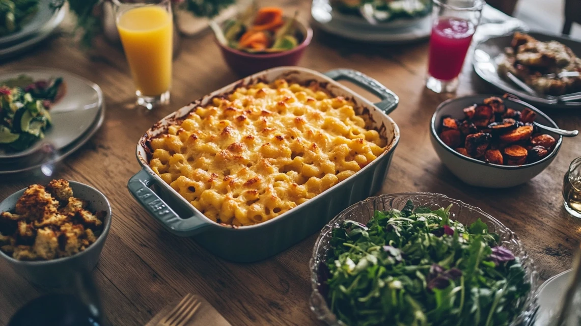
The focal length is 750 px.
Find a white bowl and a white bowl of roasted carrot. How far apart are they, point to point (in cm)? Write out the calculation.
White bowl: pixel (480, 166), depth ~ 90.2 cm
White bowl of roasted carrot: pixel (493, 140), depth ~ 92.7 cm
Gap across the image ~ 3.9 cm
Depth gap = 92.7 - 90.2 = 2.5 cm
Straight-line distance = sqrt(gap across the image**2 + depth gap**2) = sqrt(3.9**2 + 2.5**2) = 4.6 cm
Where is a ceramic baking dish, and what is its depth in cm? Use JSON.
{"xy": [289, 220], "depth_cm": 82.8}
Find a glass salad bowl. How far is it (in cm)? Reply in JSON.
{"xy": [431, 202], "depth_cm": 86.2}
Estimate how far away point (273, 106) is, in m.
0.959
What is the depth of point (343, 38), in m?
1.247
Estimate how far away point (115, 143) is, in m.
1.028
